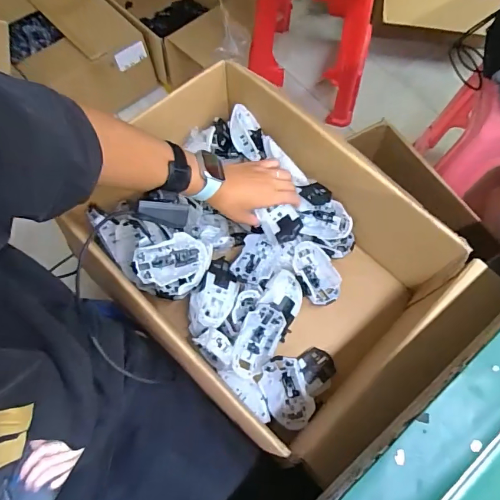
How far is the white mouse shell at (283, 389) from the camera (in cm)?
61.5
